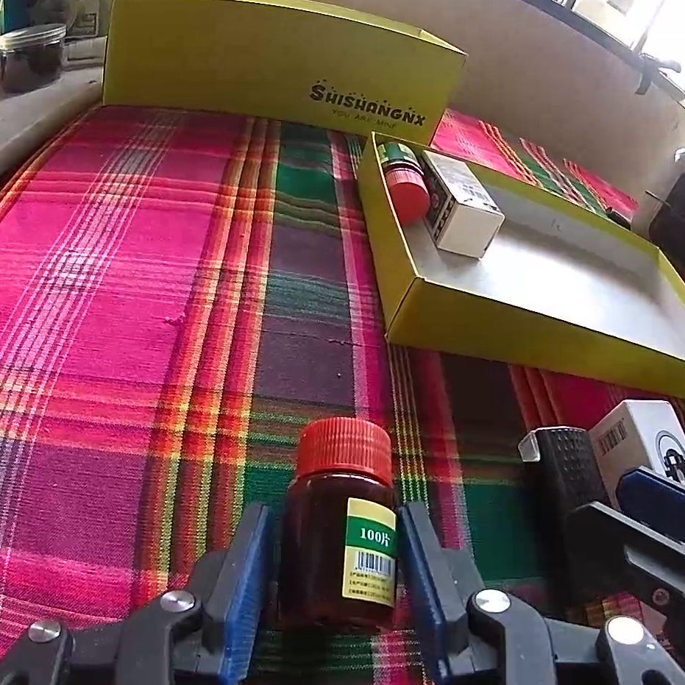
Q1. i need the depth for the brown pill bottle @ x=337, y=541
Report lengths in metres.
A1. Its depth is about 0.099 metres.

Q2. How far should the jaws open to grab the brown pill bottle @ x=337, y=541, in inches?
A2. About 1.1 inches.

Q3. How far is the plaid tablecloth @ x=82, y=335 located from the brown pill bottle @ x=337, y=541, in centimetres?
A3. roughly 11.9 centimetres

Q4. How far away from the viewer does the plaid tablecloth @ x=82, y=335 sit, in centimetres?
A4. Estimated at 14.7 centimetres.

